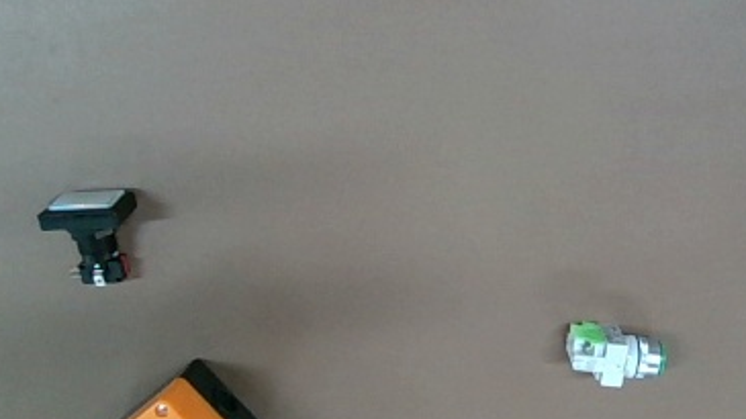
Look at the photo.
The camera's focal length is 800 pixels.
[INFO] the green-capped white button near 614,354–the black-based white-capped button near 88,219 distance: 344 mm.
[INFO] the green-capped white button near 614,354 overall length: 67 mm.
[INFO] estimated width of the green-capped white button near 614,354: 39 mm.
